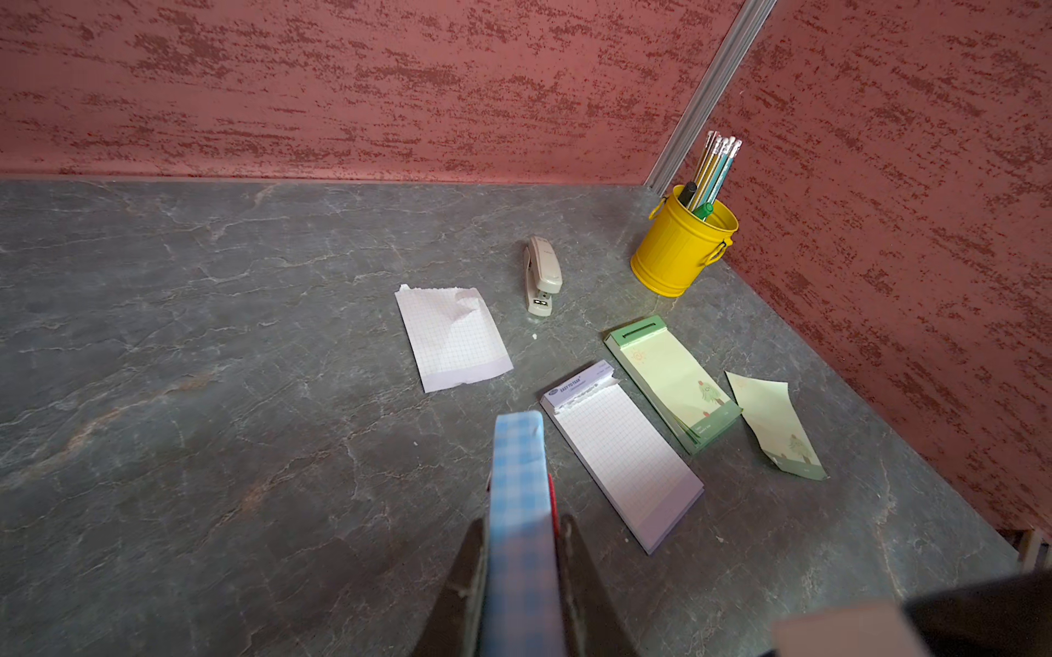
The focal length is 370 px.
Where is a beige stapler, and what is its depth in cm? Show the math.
Pixel: (538, 254)
Opposite edges: (541, 238), (545, 316)
Size in the image = sqrt((545 - 541)**2 + (316 - 238)**2) = 78 px
Real size ~ 9.4 cm
Distance from the camera = focal length * real size / size in the image = 370 * 9.4 / 78 = 44.6 cm
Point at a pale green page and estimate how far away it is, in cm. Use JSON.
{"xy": [681, 381], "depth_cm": 41.9}
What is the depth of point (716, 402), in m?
0.41
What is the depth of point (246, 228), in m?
0.38
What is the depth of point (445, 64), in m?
0.46
